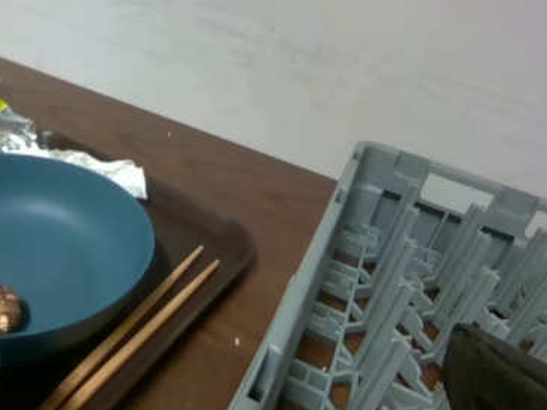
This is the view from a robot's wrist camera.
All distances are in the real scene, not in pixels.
(1) How far does point (115, 6) sit from point (31, 40)?
Solution: roughly 164 mm
(2) Compute the depth of point (217, 103) in camera coordinates.
Solution: Its depth is about 644 mm.
(3) From this vantage point, how far off is point (332, 225)?
Solution: About 324 mm from the camera.
(4) Between point (173, 280) and point (115, 6), which is nearer the lens?
Solution: Point (173, 280), by the look of it.
(5) Let me know the depth of point (37, 235).
Solution: Depth: 366 mm.
(6) Please compute the straight-line distance between point (332, 225) and point (173, 280).
Solution: Looks like 136 mm.
